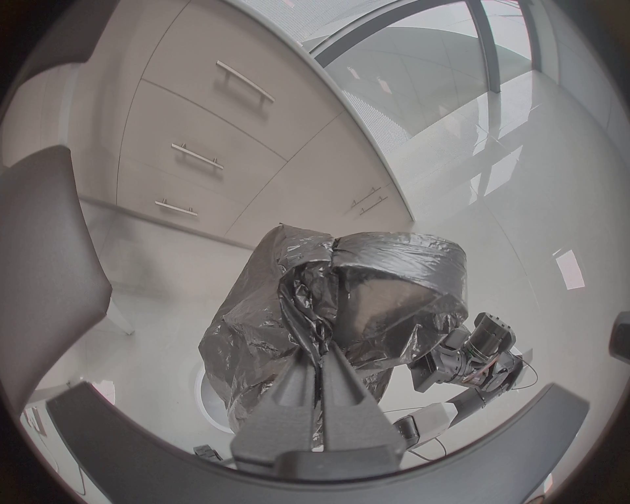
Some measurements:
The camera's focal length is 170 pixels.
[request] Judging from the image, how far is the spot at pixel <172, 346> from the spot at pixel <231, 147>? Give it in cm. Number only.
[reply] 66.9
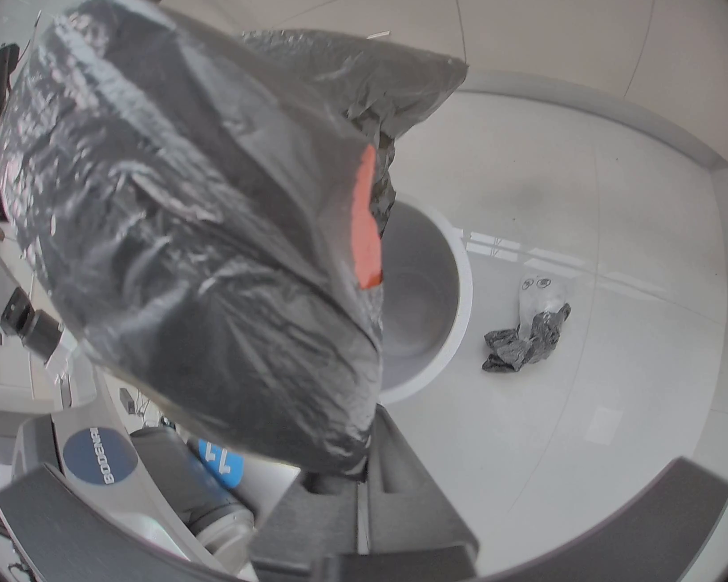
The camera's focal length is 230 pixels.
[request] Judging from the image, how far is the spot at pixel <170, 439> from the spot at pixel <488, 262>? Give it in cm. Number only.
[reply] 61.6
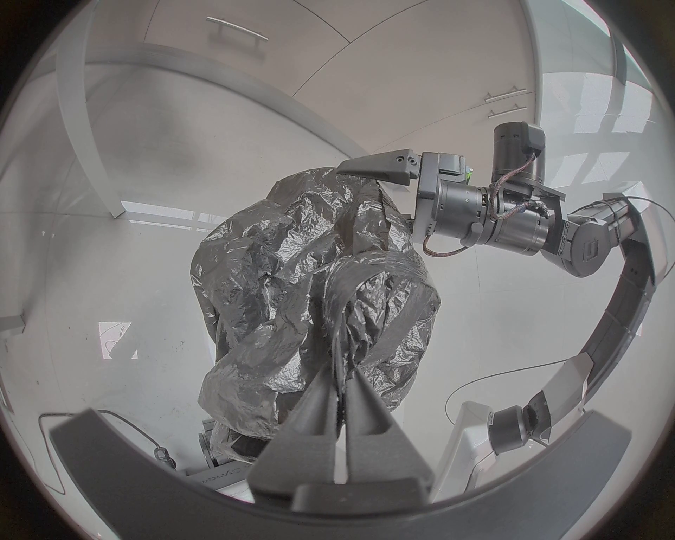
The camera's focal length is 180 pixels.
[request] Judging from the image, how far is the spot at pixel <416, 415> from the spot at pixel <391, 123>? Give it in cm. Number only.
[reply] 140.2
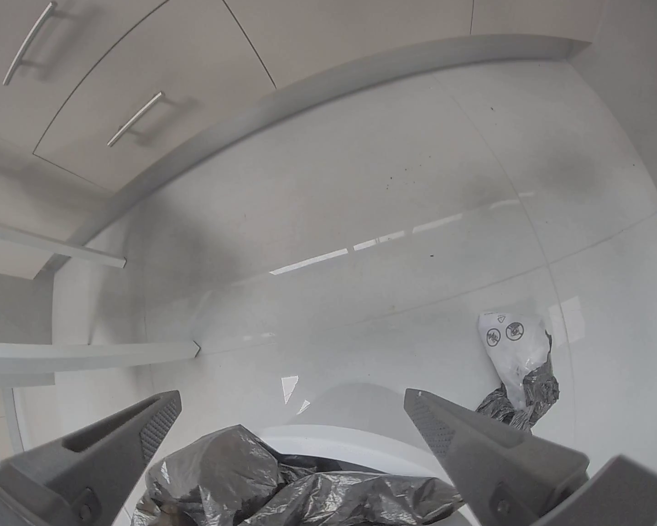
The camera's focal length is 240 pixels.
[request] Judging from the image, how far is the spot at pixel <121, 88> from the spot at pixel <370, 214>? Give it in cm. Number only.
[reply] 46.5
